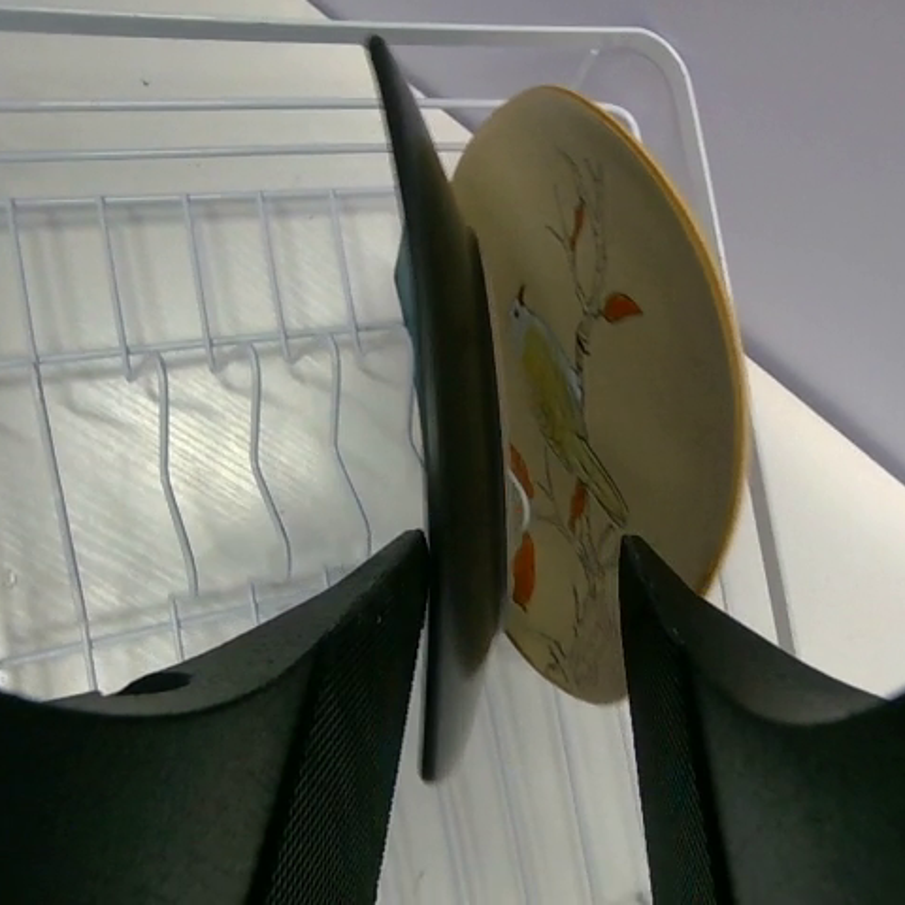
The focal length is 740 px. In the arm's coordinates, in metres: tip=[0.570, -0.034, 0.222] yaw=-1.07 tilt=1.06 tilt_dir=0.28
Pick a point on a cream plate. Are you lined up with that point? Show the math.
Cream plate: at (609, 357)
Going straight down, the gripper lands at: (379, 551)
Gap right in the picture ≈ 0.048 m
Gap up in the picture ≈ 0.059 m
Picture right, in the arm's axes = (cos(yaw), sin(yaw)) = (cos(-1.07), sin(-1.07)) = (0.480, -0.877)
Picture up, in the arm's axes = (-sin(yaw), cos(yaw)) = (0.877, 0.480)
Move = gap right * picture right + gap up * picture up = 0.048 * (0.480, -0.877) + 0.059 * (0.877, 0.480) = (0.075, -0.014) m
Target = tip + move = (0.570, -0.034) + (0.075, -0.014) = (0.645, -0.048) m
Distance to move = sqrt(0.075^2 + (-0.014)^2) = 0.076 m
Lined up (within 0.02 m)? 0.076 >= 0.02, so no
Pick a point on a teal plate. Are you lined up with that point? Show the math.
Teal plate: at (444, 434)
Going straight down, the gripper lands at: (379, 551)
Gap right in the picture ≈ -0.018 m (as if seen from straight overhead; perspective puts the point's pixel right of the landing spot)
Gap up in the picture ≈ 0.019 m
Picture right, in the arm's axes = (cos(yaw), sin(yaw)) = (cos(-1.07), sin(-1.07)) = (0.480, -0.877)
Picture up, in the arm's axes = (-sin(yaw), cos(yaw)) = (0.877, 0.480)
Move = gap right * picture right + gap up * picture up = -0.018 * (0.480, -0.877) + 0.019 * (0.877, 0.480) = (0.008, 0.025) m
Target = tip + move = (0.570, -0.034) + (0.008, 0.025) = (0.578, -0.009) m
Distance to move = sqrt(0.008^2 + 0.025^2) = 0.026 m
Lined up (within 0.02 m)? 0.026 >= 0.02, so no
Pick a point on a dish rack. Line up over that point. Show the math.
Dish rack: at (195, 193)
Going straight down, the gripper lands at: (379, 551)
Gap right in the picture ≈ -0.088 m
Gap up in the picture ≈ 0.154 m
Picture right, in the arm's axes = (cos(yaw), sin(yaw)) = (cos(-1.07), sin(-1.07)) = (0.480, -0.877)
Picture up, in the arm's axes = (-sin(yaw), cos(yaw)) = (0.877, 0.480)
Move = gap right * picture right + gap up * picture up = -0.088 * (0.480, -0.877) + 0.154 * (0.877, 0.480) = (0.093, 0.151) m
Target = tip + move = (0.570, -0.034) + (0.093, 0.151) = (0.663, 0.117) m
Distance to move = sqrt(0.093^2 + 0.151^2) = 0.177 m
Lined up already (within 0.02 m)? 0.177 >= 0.02, so no
